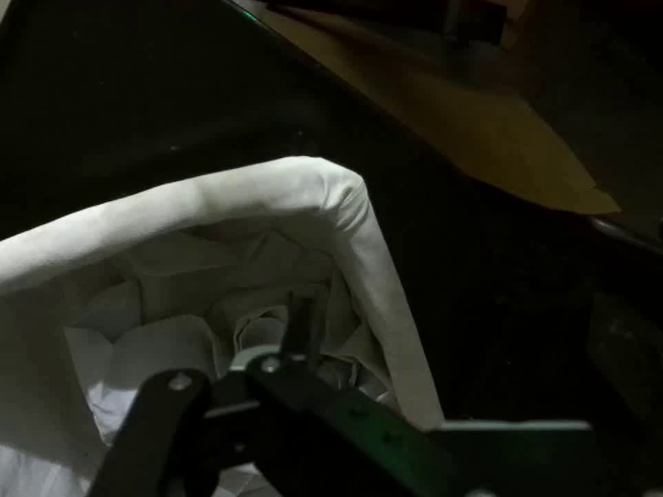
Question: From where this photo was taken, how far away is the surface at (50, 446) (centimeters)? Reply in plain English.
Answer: Looking through the camera, the surface at (50, 446) is about 34.6 cm away.

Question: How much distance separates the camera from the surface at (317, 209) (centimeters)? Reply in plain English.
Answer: In this image, the depth of the surface at (317, 209) is roughly 23.1 cm.

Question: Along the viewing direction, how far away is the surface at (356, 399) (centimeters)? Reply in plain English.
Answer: Looking through the camera, the surface at (356, 399) is about 9.5 cm away.

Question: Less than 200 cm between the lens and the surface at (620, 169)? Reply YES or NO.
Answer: YES

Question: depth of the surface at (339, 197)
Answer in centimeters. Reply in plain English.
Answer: The surface at (339, 197) is at a depth of 23.0 cm.

